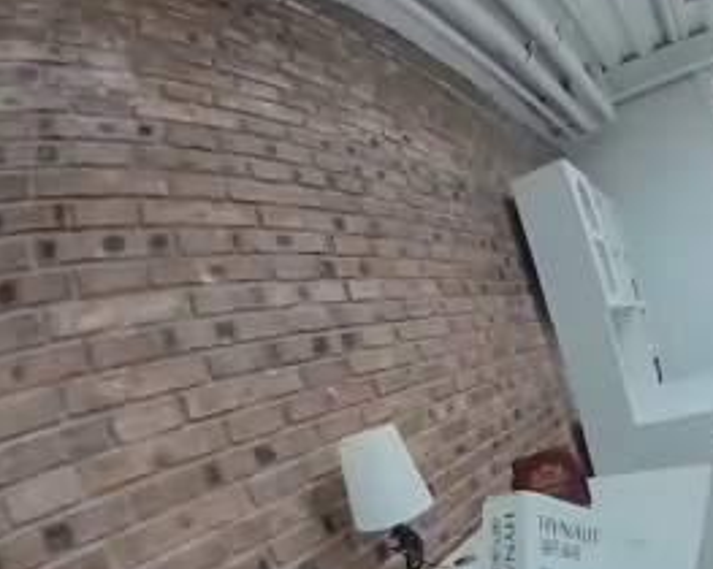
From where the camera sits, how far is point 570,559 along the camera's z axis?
0.300ft

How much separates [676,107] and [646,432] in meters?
2.238

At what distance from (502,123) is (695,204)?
4.309ft

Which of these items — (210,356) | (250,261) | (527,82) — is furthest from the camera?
(527,82)

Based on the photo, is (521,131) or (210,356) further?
(521,131)

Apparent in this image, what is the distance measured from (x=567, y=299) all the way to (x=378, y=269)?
0.898 m

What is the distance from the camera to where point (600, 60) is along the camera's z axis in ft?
7.850

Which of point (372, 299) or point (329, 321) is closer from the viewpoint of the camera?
point (329, 321)

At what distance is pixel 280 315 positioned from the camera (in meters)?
0.894

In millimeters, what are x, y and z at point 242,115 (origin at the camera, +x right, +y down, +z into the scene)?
(-277, -397, 1032)

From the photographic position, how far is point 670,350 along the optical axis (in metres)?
2.033

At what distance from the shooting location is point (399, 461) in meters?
0.711

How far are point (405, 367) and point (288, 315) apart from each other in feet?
1.089

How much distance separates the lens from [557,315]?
158.0 centimetres

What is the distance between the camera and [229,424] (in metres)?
0.734

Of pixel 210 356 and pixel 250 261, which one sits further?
pixel 250 261

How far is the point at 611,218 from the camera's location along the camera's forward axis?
2.025m

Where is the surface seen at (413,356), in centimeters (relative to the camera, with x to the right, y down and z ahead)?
(14.5, 18.7, 108.3)

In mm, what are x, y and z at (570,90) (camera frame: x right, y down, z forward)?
(1170, -1253, 2263)

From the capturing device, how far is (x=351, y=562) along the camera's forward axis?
727 millimetres

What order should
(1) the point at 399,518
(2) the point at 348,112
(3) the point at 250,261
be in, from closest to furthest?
(1) the point at 399,518 → (3) the point at 250,261 → (2) the point at 348,112

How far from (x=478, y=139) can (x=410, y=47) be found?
1.601ft

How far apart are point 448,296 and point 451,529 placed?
705 millimetres
